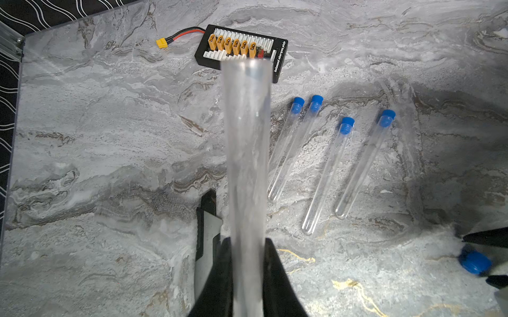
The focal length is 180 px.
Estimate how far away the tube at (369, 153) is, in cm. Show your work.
Physical size ≈ 15.8 cm
Edges: (338, 217), (391, 110)
Apparent size = √((391 - 338)² + (217 - 110)²) = 119 px
Depth = focal length · physical size / apparent size = 180 · 15.8 / 119 = 23.9 cm
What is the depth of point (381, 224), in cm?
22.1
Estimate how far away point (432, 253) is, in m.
0.208
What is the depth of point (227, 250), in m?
0.066
